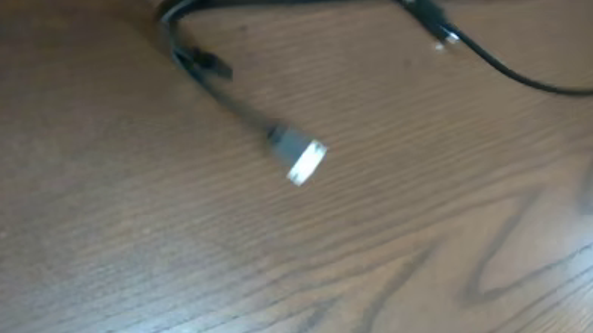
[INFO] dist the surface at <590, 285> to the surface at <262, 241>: 0.287 meters
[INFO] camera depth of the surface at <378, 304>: 0.299 meters
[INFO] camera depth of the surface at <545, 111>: 0.374 meters
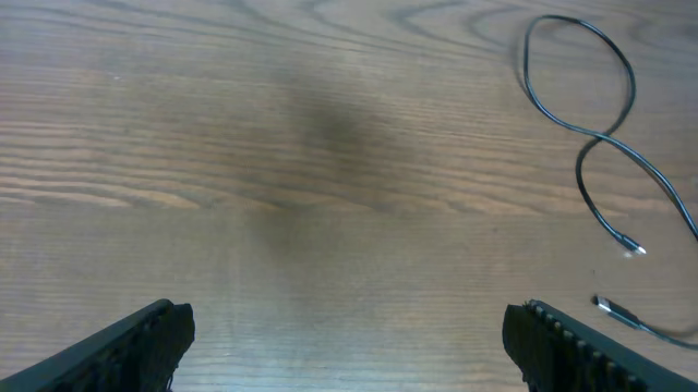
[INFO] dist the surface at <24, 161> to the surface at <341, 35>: 0.339 meters
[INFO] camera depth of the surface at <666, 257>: 0.376 meters
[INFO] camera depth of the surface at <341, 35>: 0.412 meters
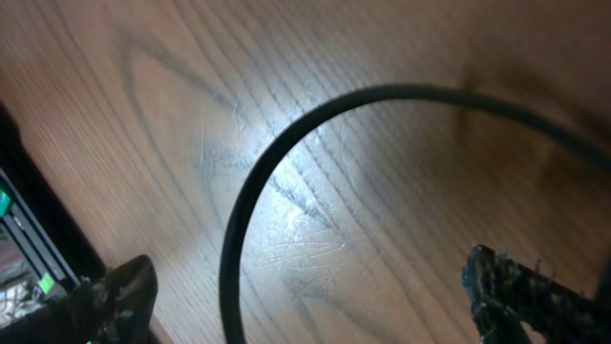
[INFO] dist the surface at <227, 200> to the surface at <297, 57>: 0.095 meters
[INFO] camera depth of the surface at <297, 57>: 0.156 meters
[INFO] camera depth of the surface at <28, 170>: 0.277 meters
